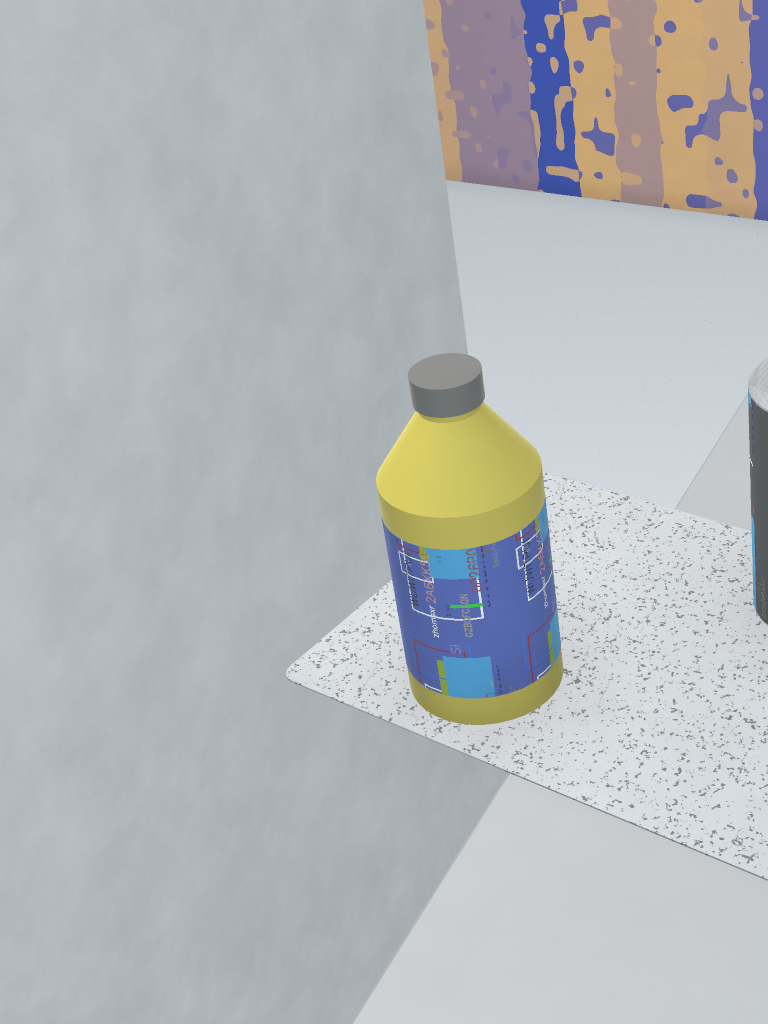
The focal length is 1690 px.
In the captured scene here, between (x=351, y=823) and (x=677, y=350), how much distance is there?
5.702 ft

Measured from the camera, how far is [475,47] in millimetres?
3400

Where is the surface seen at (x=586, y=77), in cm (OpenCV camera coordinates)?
(39.5, -84.7, 328.9)

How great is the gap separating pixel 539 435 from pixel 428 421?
6.639 ft

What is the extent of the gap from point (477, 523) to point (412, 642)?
0.078 metres

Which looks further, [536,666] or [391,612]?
[391,612]

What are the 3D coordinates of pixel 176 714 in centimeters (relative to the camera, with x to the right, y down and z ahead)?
(-12.8, 12.5, 104.3)

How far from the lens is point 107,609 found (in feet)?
3.161

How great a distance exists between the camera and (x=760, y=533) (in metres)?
0.735

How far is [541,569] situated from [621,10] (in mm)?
2669

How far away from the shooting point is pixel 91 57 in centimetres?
87.8

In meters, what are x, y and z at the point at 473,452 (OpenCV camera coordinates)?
(0.036, -0.024, 0.677)

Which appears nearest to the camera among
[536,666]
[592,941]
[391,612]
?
[592,941]

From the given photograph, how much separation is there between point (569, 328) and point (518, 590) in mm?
2318

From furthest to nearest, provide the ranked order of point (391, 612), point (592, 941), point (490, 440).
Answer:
1. point (391, 612)
2. point (490, 440)
3. point (592, 941)

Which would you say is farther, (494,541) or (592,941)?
(494,541)

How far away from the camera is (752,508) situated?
73.9 centimetres

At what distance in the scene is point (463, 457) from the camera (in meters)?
0.677

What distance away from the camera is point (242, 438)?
1.062 metres

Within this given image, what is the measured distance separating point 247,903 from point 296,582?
223 mm

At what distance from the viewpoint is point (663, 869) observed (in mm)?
651

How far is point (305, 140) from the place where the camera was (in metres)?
1.074

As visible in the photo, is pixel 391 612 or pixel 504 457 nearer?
pixel 504 457
